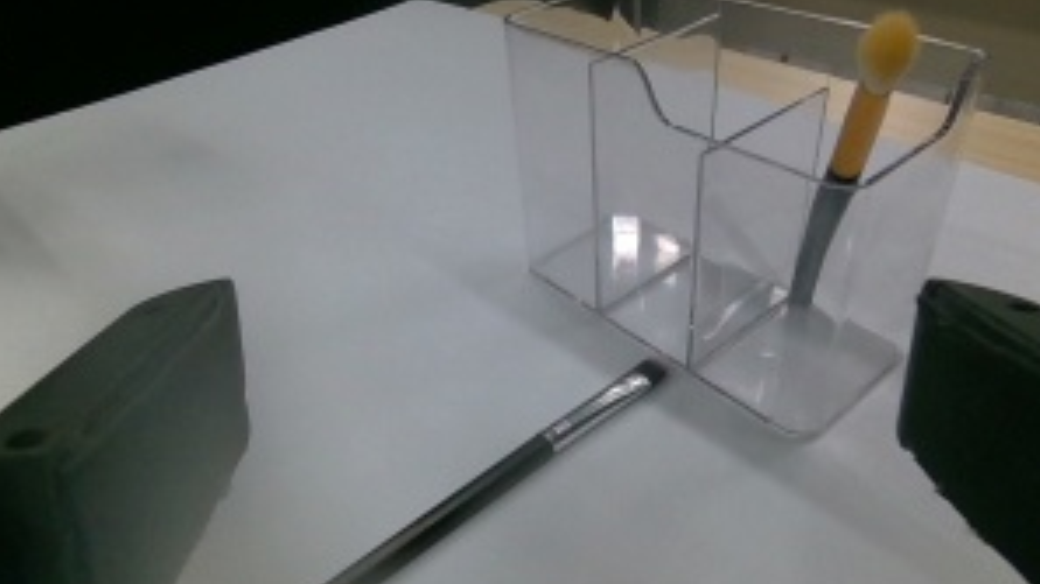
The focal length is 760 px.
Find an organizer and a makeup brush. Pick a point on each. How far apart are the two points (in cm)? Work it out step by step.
Organizer: at (681, 85), depth ~ 24.6 cm
Makeup brush: at (887, 47), depth ~ 12.7 cm
Gap across the image ~ 2.2 cm
Depth gap = 24.6 - 12.7 = 11.9 cm
Straight-line distance = sqrt(gap across the image**2 + depth gap**2) = sqrt(2.2**2 + 11.9**2) = 12.1 cm
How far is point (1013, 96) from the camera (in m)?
1.300
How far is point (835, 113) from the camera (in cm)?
22.5
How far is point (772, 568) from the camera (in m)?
0.188
